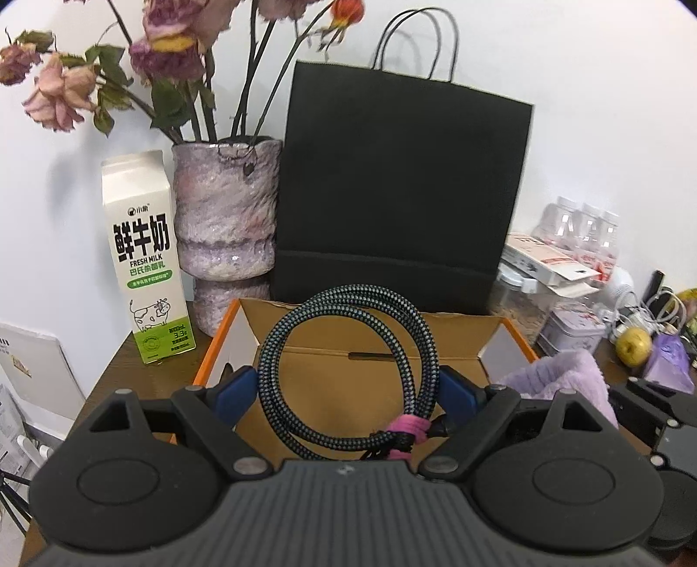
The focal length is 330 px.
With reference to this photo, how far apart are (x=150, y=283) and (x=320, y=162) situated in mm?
211

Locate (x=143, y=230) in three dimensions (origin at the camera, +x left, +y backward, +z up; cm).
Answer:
(19.5, -26.5, 5.8)

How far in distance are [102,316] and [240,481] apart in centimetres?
61.4

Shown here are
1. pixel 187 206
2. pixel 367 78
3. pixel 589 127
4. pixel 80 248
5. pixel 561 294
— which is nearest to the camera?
pixel 367 78

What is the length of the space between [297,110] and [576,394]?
30.2 centimetres

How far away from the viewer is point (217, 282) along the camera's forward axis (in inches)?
13.50

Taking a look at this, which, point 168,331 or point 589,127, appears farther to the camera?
point 589,127

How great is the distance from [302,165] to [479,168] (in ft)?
0.57

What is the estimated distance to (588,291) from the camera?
1.074 ft

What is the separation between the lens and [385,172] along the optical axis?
0.30 meters

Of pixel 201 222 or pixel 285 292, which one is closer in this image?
pixel 201 222

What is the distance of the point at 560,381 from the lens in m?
0.12

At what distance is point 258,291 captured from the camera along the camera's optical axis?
36.0cm

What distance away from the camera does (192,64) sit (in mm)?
179

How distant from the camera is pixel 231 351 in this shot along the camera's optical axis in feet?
0.98

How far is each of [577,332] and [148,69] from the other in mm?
569

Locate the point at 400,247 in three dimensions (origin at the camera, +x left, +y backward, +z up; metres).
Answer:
(-0.056, -0.336, 0.046)

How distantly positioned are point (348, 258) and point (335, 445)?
0.779ft

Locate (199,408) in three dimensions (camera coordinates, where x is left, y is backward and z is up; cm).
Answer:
(4.2, -8.2, -3.3)

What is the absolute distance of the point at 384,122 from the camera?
0.28m

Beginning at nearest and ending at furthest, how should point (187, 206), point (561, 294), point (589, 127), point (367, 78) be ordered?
point (367, 78) < point (187, 206) < point (561, 294) < point (589, 127)

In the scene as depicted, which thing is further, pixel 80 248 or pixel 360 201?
pixel 80 248

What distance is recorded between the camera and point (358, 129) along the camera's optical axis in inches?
11.07
